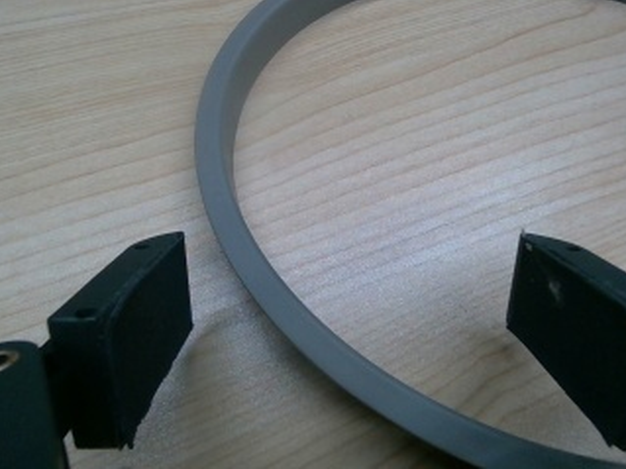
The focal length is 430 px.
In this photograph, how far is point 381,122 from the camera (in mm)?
145

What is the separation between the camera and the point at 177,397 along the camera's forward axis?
0.099m

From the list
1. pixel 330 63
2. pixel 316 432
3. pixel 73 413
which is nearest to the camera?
pixel 73 413

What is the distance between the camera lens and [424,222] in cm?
12.4

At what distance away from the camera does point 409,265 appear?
4.59 inches

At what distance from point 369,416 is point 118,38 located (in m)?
0.169

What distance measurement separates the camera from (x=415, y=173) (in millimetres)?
133

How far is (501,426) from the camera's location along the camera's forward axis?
9.5cm

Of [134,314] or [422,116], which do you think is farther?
[422,116]

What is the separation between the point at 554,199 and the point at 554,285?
61 mm

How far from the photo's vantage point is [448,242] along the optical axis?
0.120 m

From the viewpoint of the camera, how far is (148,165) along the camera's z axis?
13.6 cm

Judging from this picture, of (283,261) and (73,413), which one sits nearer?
(73,413)

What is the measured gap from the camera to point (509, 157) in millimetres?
136

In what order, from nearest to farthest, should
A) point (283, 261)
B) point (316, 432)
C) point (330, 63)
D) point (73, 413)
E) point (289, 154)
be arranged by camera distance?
point (73, 413)
point (316, 432)
point (283, 261)
point (289, 154)
point (330, 63)

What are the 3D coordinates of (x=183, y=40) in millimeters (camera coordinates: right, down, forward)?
(-52, -78, 170)

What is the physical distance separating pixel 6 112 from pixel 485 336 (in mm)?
172

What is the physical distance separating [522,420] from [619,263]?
0.054 metres

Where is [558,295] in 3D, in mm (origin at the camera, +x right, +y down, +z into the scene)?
(44, 11, 77)

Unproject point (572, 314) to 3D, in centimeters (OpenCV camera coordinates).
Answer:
(4.5, 1.4, 7.4)

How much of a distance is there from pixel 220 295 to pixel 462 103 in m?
0.105

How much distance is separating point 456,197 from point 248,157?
0.216 feet

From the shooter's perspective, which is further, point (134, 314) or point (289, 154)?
point (289, 154)
